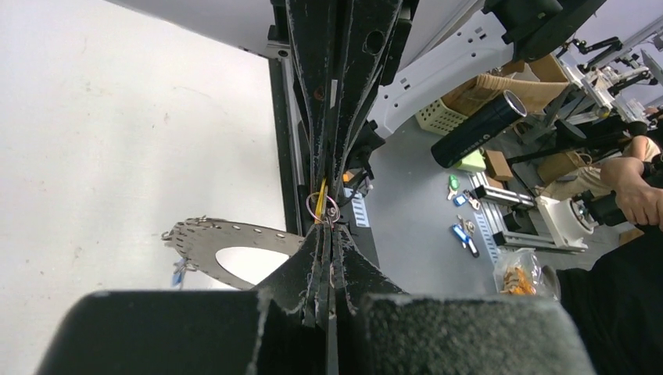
<question>Point x=184, y=72 is how far from the camera?
Options: 1381 mm | 527 mm | 853 mm</question>
<answer>527 mm</answer>
<question>What's the camera depth reading for point x=645, y=334?
Options: 1228 mm | 329 mm | 792 mm | 510 mm</question>
<answer>792 mm</answer>
<question>From where this photo was taken, how far away is point x=630, y=19?
Options: 1694 mm | 1081 mm | 2654 mm</question>
<answer>2654 mm</answer>
